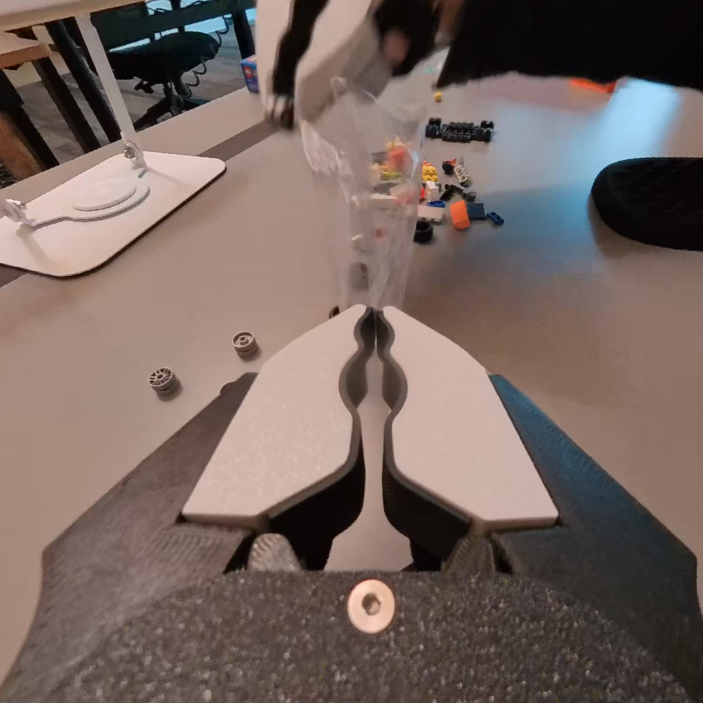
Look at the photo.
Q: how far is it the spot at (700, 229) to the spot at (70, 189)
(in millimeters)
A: 604 millimeters.
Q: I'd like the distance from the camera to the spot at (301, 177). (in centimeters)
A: 42.6 centimeters.
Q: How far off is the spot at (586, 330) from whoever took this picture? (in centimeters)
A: 24.4 centimeters.
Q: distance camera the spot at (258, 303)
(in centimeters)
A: 29.6 centimeters.
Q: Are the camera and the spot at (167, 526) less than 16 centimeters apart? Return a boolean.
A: True
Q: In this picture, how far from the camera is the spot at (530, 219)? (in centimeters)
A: 33.0 centimeters.
